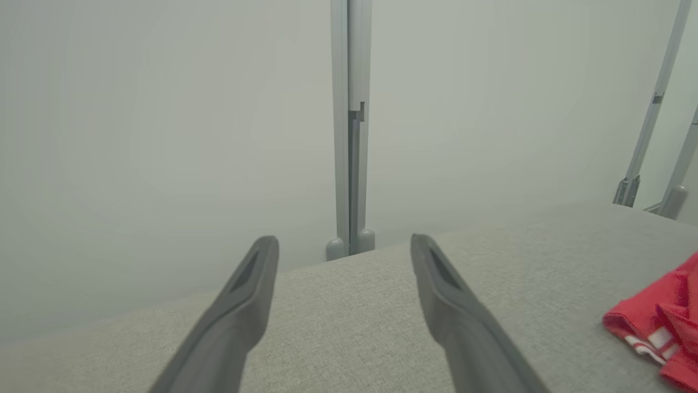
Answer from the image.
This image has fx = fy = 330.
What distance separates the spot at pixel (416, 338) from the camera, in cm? 24.3 centimeters
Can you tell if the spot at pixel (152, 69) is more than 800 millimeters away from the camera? no
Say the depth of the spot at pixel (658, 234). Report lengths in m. 0.430 meters
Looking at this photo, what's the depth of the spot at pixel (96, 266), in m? 0.494 meters
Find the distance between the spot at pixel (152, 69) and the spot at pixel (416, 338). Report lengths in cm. 48.0 centimeters
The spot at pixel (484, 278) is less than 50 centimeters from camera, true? yes
